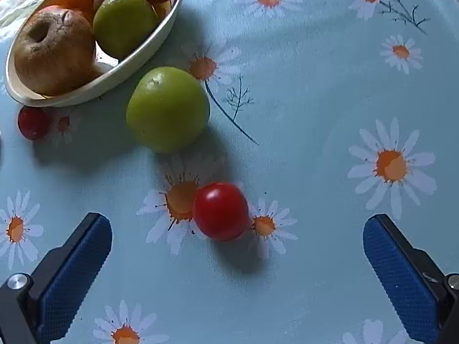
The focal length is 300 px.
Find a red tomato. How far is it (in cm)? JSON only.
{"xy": [222, 216], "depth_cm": 15.4}
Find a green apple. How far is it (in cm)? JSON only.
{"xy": [167, 113], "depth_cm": 16.5}
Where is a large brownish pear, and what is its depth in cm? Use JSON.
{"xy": [56, 42], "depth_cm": 18.1}
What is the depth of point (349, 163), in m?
0.181
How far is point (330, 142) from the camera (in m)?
0.189
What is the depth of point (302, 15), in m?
0.244
